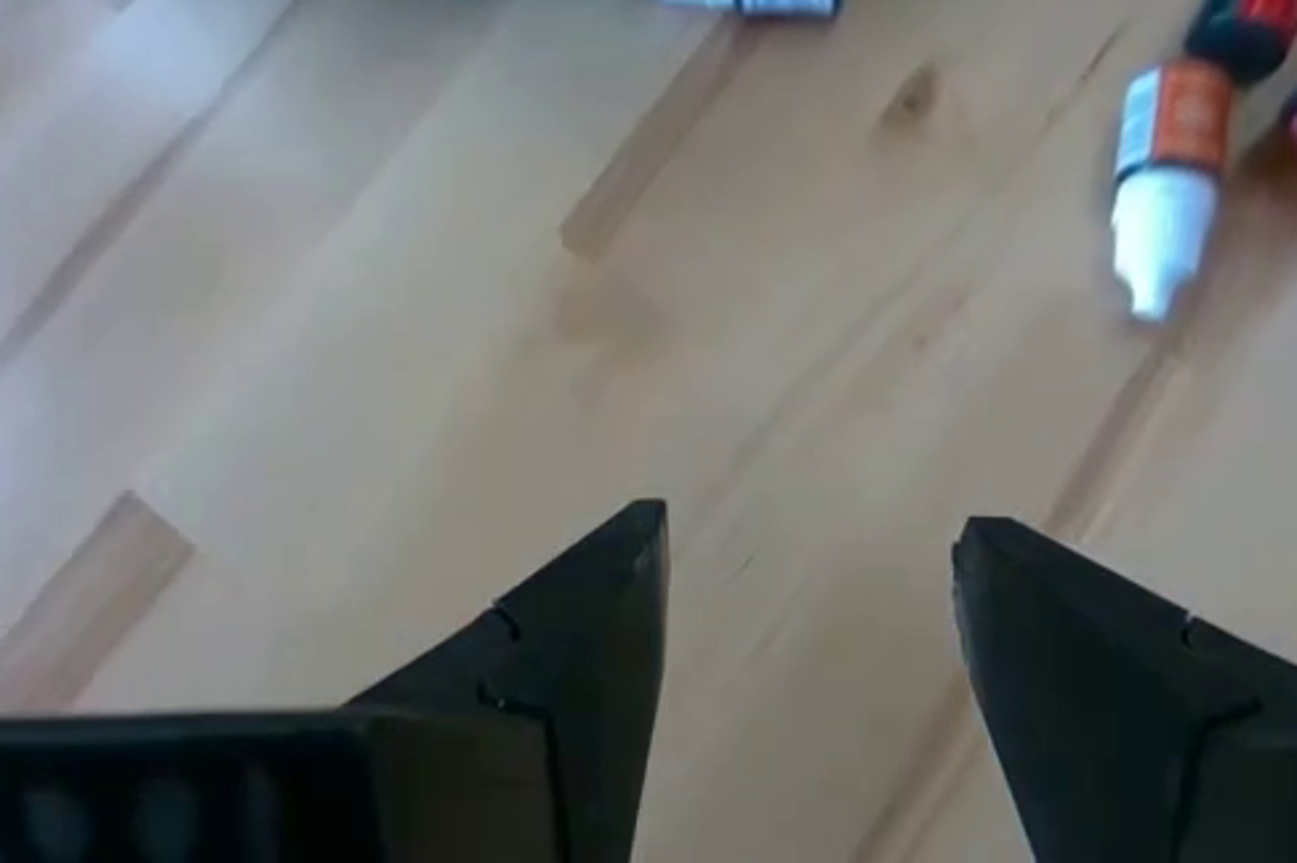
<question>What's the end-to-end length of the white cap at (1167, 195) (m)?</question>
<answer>Somewhere around 0.027 meters.</answer>
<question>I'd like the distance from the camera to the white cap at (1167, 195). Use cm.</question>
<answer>I'd say 15.7 centimeters.</answer>
